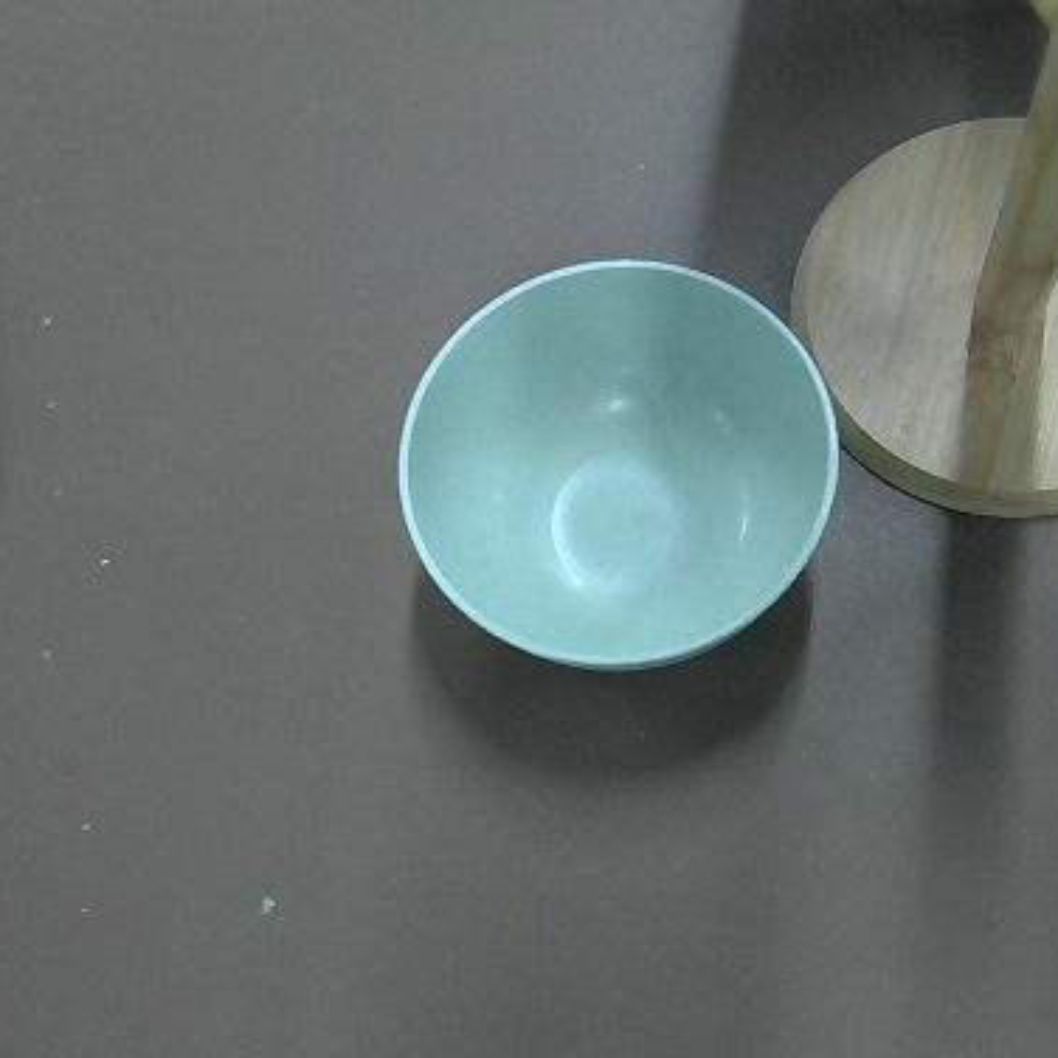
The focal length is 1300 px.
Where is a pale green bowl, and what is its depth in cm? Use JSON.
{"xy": [623, 437], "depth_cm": 44.0}
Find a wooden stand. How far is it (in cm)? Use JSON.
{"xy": [1017, 296], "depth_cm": 42.1}
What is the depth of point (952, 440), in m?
0.434
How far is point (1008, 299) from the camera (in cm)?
42.3
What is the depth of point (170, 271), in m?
0.486
